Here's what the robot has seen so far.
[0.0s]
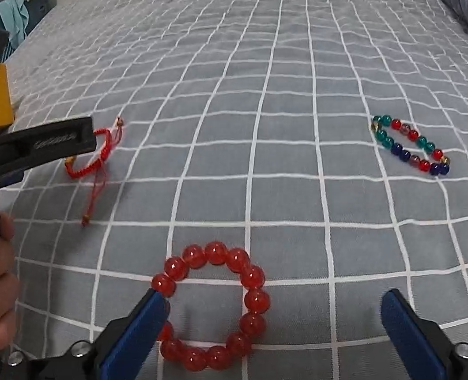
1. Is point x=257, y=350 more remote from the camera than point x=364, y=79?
No
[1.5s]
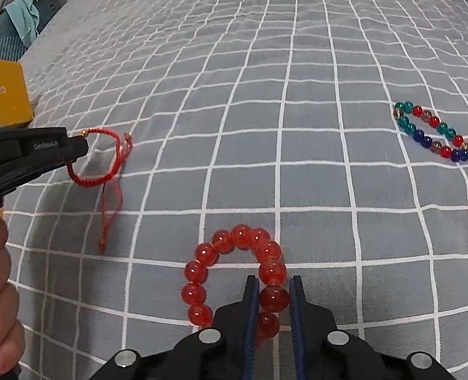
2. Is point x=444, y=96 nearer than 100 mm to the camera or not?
No
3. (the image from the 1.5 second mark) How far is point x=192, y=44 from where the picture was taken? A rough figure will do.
It's about 343 mm away.
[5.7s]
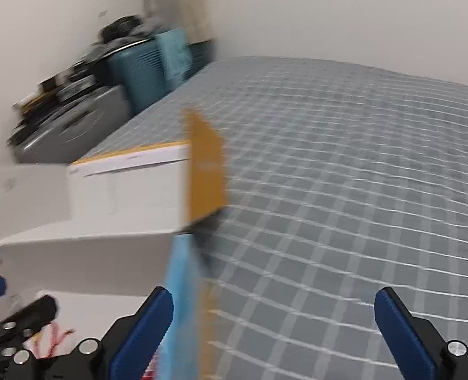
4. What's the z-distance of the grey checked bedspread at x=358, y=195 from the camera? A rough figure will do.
It's roughly 428 mm from the lens.
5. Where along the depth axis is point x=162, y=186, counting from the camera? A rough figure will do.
Approximately 482 mm.
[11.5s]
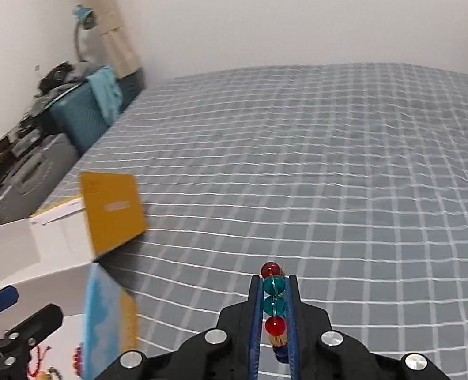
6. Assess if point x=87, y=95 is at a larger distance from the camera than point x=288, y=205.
Yes
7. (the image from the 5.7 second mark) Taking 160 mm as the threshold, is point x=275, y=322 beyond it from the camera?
Yes
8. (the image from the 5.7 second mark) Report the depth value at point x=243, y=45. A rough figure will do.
Roughly 1115 mm.
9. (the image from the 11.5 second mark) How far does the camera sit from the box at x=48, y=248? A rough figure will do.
553 mm, roughly.
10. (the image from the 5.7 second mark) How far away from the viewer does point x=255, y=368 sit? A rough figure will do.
Approximately 235 mm.
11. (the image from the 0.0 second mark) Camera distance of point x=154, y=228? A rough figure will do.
Looks like 173 mm.
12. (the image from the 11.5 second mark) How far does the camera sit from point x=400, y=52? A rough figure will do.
Estimated at 790 mm.
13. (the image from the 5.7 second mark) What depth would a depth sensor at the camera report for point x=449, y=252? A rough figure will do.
Looks like 296 mm.
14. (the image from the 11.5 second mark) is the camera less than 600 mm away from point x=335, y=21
No
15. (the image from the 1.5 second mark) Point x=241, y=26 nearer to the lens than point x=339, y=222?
No
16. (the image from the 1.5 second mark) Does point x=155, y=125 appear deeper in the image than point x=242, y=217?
Yes
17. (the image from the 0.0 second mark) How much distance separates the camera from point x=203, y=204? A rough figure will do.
Roughly 179 mm.
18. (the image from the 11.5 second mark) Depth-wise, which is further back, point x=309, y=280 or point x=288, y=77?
Probably point x=288, y=77.
